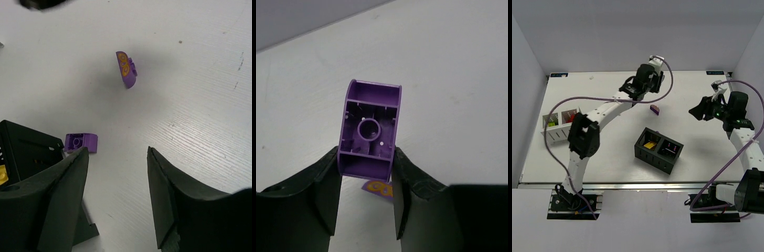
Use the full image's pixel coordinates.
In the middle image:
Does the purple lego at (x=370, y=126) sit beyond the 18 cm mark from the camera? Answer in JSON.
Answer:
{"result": false}
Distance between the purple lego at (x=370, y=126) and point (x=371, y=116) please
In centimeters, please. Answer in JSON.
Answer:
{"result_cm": 0.7}
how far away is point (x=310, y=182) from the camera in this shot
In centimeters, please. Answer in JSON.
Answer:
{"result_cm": 8.0}
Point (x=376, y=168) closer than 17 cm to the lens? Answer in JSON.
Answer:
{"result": true}
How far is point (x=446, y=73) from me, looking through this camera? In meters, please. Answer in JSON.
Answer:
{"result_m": 0.371}
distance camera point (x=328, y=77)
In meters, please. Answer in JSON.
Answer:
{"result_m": 0.357}
